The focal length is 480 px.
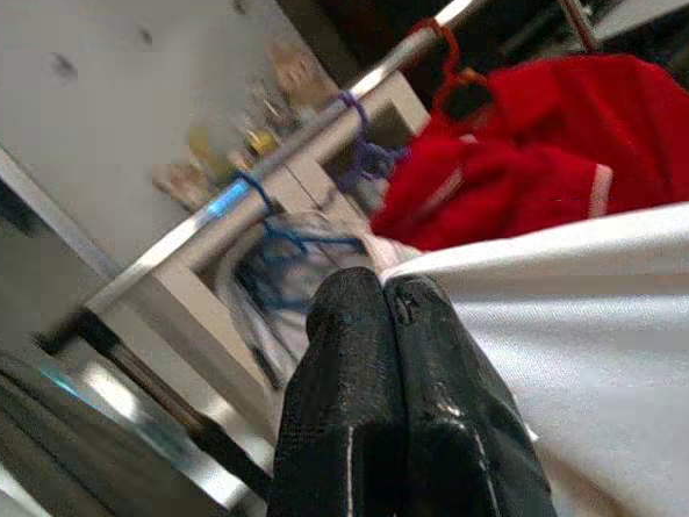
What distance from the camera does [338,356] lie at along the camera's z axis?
0.217 ft

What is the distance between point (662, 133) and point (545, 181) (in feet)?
0.580

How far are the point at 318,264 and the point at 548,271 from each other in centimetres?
45.4

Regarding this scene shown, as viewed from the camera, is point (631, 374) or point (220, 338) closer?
point (631, 374)

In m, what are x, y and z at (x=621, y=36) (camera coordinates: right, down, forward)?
(0.488, -0.392, 0.827)

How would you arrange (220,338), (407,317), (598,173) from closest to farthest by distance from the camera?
(407,317) < (598,173) < (220,338)

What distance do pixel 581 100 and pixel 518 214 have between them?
176 mm

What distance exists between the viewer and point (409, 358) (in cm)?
6.5

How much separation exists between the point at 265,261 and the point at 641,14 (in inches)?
32.10

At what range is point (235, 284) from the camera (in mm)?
565

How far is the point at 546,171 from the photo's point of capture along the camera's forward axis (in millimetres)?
486

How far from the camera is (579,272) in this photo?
0.084 metres

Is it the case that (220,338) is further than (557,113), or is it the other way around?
(220,338)

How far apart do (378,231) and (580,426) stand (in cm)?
47.6

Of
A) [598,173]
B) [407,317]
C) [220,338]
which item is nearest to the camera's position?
[407,317]

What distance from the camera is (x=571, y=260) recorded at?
83 millimetres

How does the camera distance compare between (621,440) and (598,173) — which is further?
(598,173)

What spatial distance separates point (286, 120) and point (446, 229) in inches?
38.17

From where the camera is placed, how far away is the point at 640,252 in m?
0.077

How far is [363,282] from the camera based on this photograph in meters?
0.087

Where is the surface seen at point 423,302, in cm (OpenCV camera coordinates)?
(1.2, 0.7, 7.4)

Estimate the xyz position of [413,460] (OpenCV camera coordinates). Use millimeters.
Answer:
(8, 25, 58)

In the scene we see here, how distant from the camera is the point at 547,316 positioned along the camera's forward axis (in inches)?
3.53
